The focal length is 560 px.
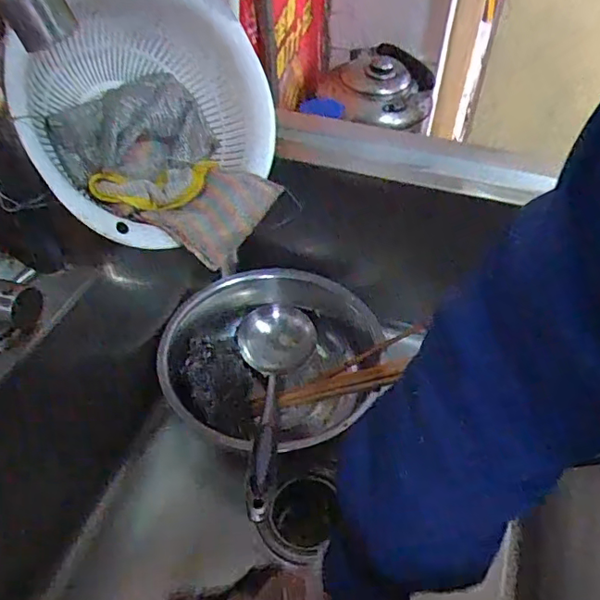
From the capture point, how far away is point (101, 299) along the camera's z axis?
57.4cm

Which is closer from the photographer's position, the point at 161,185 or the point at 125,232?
the point at 125,232

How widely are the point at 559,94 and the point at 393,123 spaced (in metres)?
0.32

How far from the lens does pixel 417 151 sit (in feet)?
1.87

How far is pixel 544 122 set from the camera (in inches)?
42.61

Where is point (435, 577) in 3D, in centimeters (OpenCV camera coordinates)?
(8.6, 17.6, 35.6)

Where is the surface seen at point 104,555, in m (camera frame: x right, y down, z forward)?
(-0.182, 0.237, 0.520)

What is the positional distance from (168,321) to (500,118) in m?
0.78

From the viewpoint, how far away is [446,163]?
0.56m

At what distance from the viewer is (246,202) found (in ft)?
1.60

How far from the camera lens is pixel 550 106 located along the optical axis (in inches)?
41.71

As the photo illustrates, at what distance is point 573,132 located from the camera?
109.4cm

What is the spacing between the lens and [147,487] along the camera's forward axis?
565 millimetres

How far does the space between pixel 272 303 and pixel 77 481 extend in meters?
0.29

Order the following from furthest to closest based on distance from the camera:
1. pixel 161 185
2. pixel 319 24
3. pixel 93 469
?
pixel 319 24, pixel 93 469, pixel 161 185

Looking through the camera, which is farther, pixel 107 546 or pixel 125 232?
pixel 107 546

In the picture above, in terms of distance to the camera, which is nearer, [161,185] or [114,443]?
[161,185]

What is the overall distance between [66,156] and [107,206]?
0.179 ft

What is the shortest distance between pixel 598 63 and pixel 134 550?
3.615ft

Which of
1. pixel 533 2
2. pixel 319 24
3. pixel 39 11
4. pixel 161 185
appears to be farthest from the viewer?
pixel 319 24

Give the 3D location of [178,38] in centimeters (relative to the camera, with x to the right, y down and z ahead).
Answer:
(-10.7, -23.0, 49.3)

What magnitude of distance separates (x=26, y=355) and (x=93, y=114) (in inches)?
9.60

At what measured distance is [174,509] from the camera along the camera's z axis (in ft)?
1.83
